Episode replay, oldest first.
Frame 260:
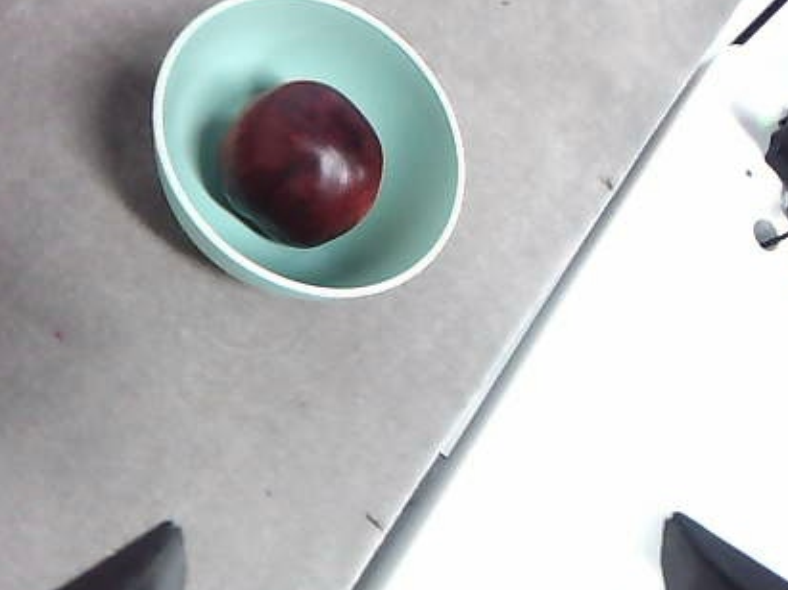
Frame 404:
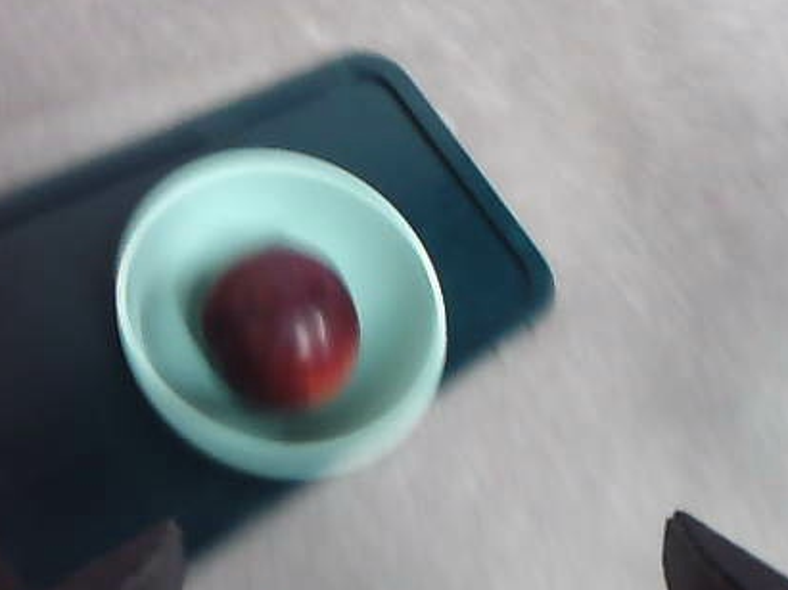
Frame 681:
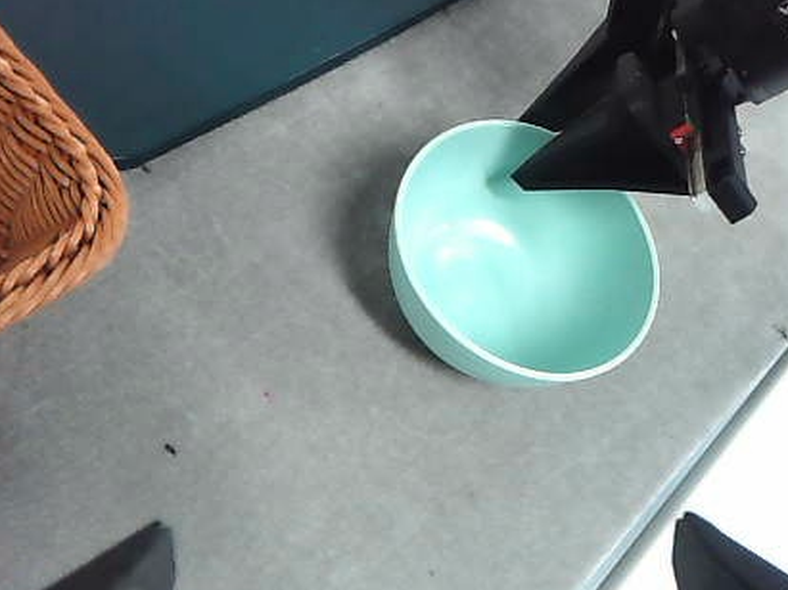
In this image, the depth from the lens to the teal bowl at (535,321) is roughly 40 cm.
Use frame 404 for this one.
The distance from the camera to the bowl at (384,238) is 36 cm.
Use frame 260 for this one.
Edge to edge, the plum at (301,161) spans 6 cm.
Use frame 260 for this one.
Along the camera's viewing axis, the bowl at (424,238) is 34 cm out.
